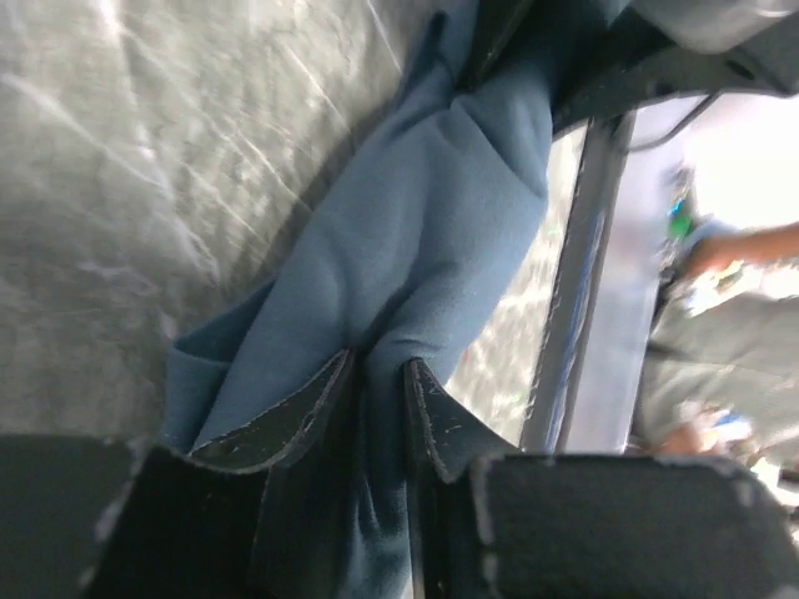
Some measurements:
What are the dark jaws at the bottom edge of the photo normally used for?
They are used to grip and hold objects.
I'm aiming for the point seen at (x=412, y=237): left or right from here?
Right
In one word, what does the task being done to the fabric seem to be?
Folding
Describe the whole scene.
Dark gripper jaws at the bottom pinch a blue-grey piece of fabric, which stretches up toward another dark gripper at the top right. Behind it is a grey surface with pale streaks and scuffs. On the right, past a metallic-looking edge, the background is blurry and cluttered.
